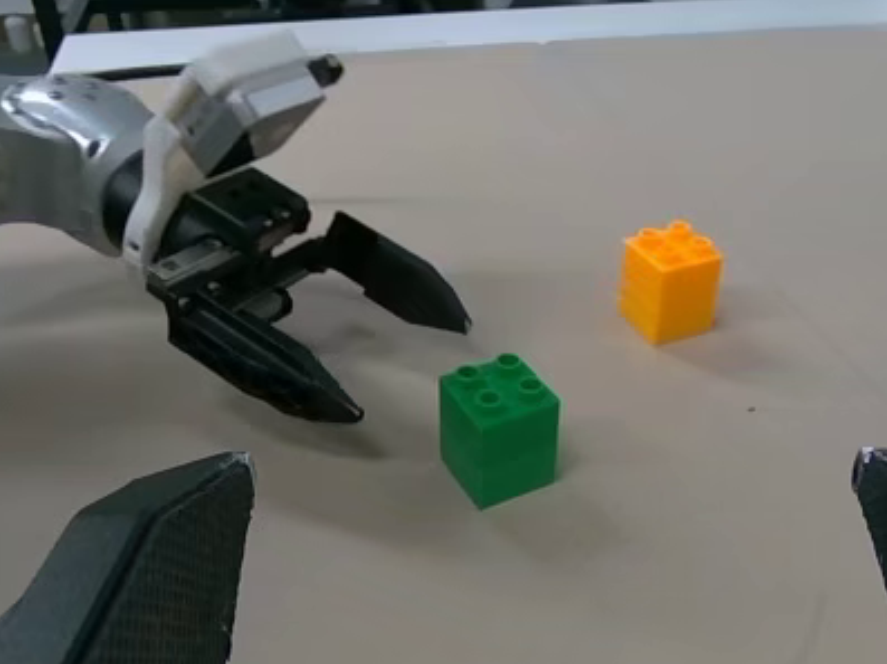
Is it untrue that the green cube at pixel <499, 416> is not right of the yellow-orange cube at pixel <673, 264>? no
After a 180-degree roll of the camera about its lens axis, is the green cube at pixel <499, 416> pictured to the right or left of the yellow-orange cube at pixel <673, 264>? right
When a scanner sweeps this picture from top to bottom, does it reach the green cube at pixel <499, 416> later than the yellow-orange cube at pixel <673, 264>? yes
